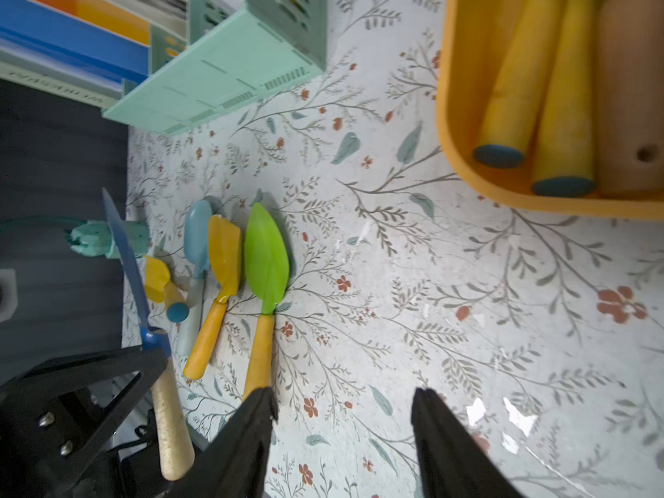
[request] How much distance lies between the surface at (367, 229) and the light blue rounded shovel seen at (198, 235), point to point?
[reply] about 0.262 m
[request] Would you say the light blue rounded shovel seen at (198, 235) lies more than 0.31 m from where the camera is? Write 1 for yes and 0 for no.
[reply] 1
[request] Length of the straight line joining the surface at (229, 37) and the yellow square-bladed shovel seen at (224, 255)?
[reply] about 0.198 m
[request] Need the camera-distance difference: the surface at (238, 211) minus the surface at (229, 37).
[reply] about 0.130 m
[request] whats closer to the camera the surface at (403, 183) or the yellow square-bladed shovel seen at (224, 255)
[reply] the surface at (403, 183)
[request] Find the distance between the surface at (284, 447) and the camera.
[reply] about 0.304 m
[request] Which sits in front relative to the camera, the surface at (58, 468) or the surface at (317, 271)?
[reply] the surface at (58, 468)
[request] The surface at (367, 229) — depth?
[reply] about 0.240 m
